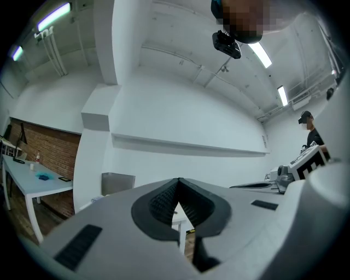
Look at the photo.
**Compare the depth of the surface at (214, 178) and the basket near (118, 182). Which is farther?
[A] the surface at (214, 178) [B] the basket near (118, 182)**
[A] the surface at (214, 178)

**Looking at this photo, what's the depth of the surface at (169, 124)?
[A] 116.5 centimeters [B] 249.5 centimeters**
[A] 116.5 centimeters

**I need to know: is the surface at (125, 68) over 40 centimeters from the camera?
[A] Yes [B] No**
[A] Yes

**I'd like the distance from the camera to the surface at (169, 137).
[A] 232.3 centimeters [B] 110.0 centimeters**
[B] 110.0 centimeters

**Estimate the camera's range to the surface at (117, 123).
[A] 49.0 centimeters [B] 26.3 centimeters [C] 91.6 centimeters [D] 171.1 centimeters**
[C] 91.6 centimeters

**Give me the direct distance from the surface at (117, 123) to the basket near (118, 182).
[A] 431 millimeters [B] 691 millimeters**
[B] 691 millimeters

